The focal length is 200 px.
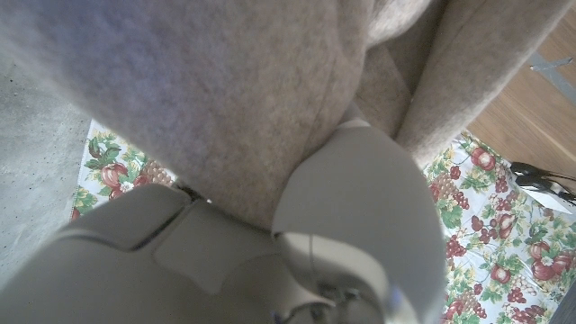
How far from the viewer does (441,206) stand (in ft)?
2.212

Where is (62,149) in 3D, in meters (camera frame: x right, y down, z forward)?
(-0.604, -0.046, 0.531)

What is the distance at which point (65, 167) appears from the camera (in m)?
0.543

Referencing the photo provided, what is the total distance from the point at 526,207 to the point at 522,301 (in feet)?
1.102

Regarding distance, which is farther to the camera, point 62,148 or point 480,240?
point 480,240

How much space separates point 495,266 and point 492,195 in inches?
9.90

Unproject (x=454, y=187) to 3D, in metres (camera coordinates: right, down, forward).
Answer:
(0.555, 0.059, 0.670)

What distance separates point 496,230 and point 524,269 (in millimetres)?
198

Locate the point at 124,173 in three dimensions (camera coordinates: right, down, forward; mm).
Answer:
(-452, 11, 547)

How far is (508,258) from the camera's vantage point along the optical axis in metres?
0.730

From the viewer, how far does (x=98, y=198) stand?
0.543 meters

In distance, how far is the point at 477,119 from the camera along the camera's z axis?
22.63 inches

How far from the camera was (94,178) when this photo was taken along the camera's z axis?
530mm

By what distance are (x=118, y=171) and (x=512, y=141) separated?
1.115 meters

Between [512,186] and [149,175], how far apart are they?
1.172 metres

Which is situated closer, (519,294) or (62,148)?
(62,148)

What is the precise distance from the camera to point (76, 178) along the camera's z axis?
0.548m

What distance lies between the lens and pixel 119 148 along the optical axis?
52.9 cm

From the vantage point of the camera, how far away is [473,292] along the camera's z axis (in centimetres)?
72.9

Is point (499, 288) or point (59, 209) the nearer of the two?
point (59, 209)

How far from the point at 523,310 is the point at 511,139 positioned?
65.0cm
